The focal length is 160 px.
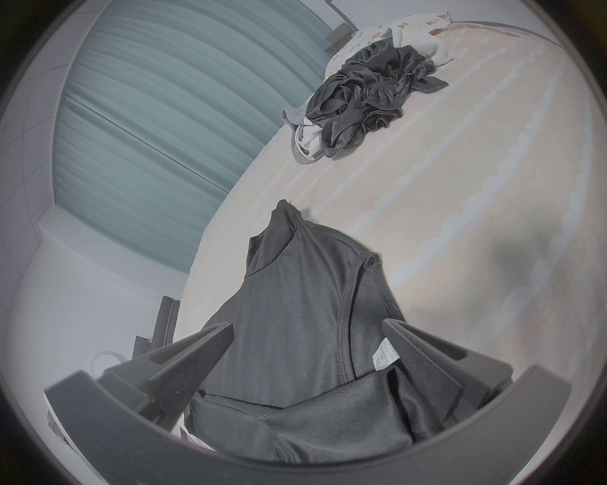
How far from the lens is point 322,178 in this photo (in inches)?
11.08

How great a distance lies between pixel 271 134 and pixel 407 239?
1512mm

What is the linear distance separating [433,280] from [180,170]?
1888mm

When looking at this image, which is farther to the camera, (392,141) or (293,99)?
(293,99)

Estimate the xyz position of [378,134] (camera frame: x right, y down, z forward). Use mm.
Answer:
(122, -176, 223)

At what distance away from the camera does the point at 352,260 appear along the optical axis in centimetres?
15.9

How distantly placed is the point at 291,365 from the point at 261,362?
6.1 centimetres

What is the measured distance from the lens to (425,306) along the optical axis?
4.06 inches

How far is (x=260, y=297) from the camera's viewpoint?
0.835ft

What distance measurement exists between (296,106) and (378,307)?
5.174ft

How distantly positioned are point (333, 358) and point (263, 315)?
0.13 meters

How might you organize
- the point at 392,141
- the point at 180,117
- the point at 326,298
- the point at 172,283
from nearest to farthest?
the point at 326,298 < the point at 392,141 < the point at 180,117 < the point at 172,283

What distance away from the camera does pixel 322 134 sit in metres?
0.25

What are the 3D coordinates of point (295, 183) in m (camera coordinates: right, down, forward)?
(-0.016, -0.131, 0.353)

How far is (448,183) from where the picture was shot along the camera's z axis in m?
0.12

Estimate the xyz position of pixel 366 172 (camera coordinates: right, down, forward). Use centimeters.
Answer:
(8.8, -9.7, 20.9)

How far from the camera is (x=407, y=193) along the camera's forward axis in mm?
152

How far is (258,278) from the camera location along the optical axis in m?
0.28

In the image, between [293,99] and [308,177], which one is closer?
[308,177]

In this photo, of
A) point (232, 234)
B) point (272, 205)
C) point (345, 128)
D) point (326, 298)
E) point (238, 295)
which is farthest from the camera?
point (232, 234)

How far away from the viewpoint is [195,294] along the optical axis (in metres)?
0.68

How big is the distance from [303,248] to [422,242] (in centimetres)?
14.4

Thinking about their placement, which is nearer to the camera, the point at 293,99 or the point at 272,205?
the point at 272,205
